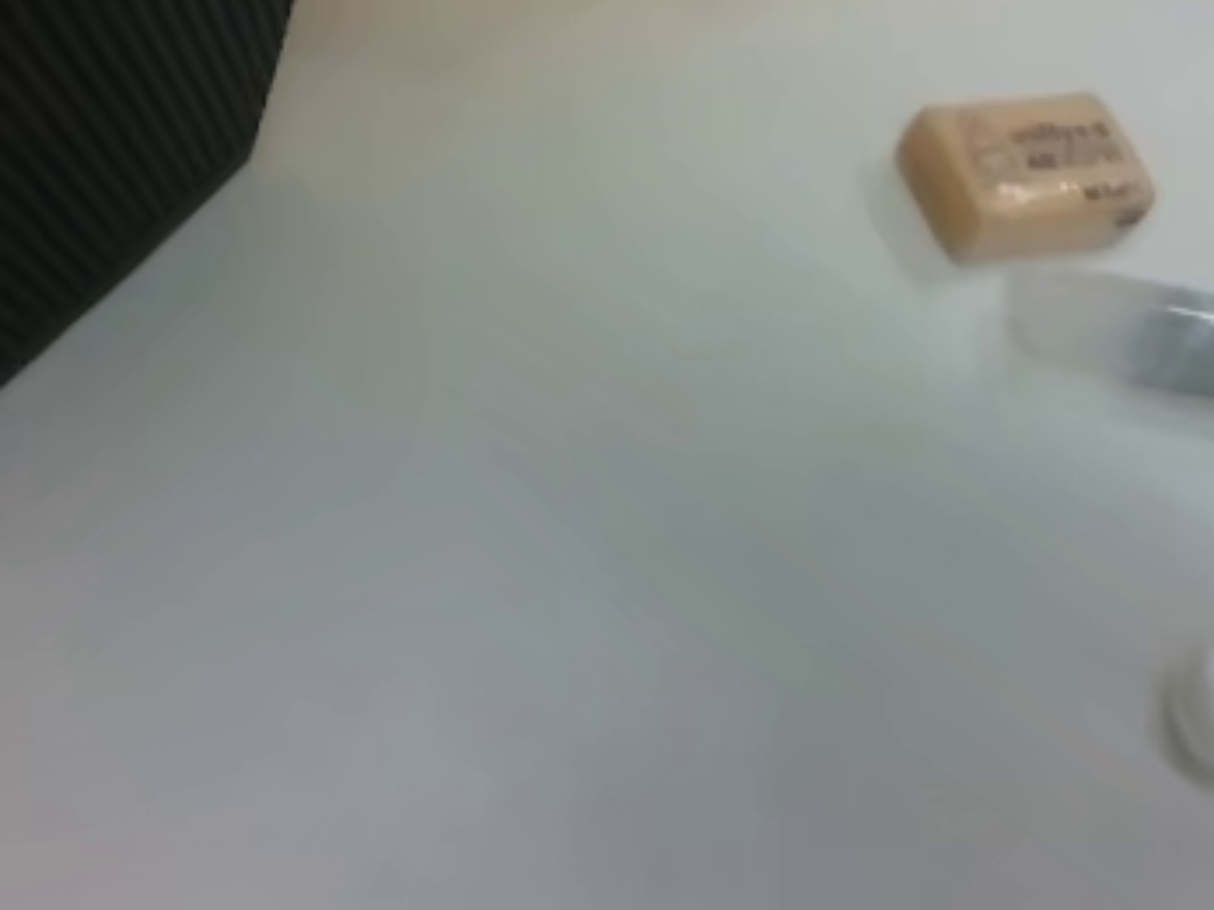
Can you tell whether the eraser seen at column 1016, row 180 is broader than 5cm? no
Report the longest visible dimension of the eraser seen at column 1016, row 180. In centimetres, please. ~3.4cm
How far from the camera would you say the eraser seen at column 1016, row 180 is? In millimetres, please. ~314mm
